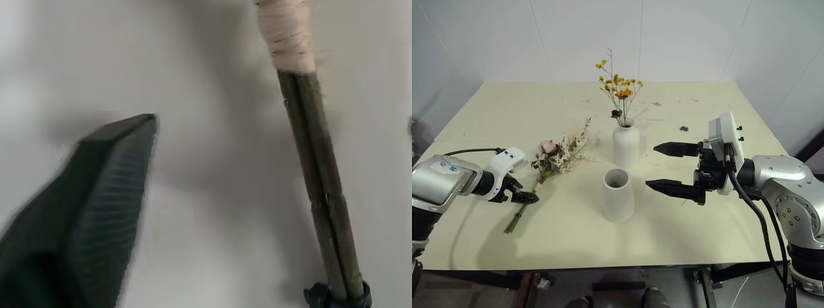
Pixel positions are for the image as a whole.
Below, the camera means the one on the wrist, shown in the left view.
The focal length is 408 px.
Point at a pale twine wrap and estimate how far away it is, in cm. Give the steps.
Location: (285, 28)
Edges: (262, 34), (311, 25)
Apparent size = √((311 − 262)² + (34 − 25)²) = 50 px
Physical size ≈ 1.3 cm
Depth = focal length × physical size / apparent size = 408 × 1.3 / 50 = 10.6 cm
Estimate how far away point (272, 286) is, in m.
0.13
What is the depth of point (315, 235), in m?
0.12
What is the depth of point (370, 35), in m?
0.12
